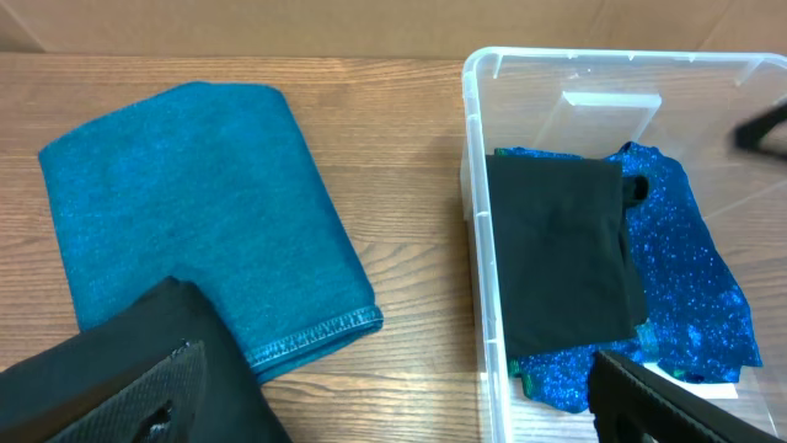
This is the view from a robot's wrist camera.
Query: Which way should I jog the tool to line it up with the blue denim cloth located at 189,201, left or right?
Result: My answer: left.
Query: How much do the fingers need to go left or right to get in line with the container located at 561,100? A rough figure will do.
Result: 15 cm to the right to line up with the container.
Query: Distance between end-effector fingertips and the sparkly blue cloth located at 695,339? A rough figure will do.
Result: Approximately 34 cm.
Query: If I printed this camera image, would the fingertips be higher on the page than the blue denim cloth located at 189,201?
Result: No.
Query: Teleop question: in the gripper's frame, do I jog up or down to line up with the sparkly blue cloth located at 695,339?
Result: In the gripper frame, pointing straight at the sparkly blue cloth located at 695,339 requires the gripper to move down.
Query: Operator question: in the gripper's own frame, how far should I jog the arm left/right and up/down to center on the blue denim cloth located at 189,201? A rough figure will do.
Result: In the end effector's frame, pointing the fingers straight at the blue denim cloth located at 189,201 calls for a shift of 18 cm to the left and 7 cm down.
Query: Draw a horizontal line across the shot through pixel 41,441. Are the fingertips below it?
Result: No.
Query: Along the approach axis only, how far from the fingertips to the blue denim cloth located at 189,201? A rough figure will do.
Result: Close to 25 cm.
